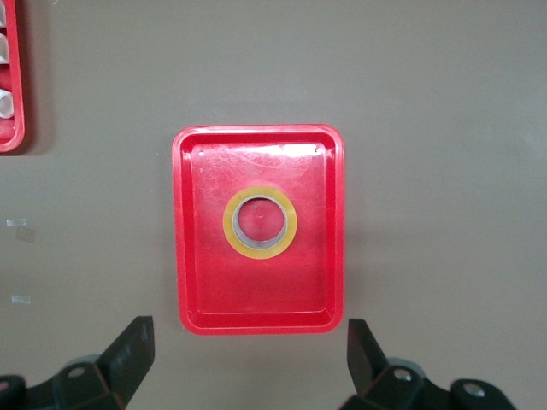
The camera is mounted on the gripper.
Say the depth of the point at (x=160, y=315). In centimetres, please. 56.0 cm
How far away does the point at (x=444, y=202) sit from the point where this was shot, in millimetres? 546 mm
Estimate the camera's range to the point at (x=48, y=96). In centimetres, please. 52.5 cm
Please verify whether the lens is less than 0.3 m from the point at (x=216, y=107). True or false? False
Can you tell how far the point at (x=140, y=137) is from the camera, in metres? 0.533 m
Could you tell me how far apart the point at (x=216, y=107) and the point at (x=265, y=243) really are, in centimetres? 23.2 cm
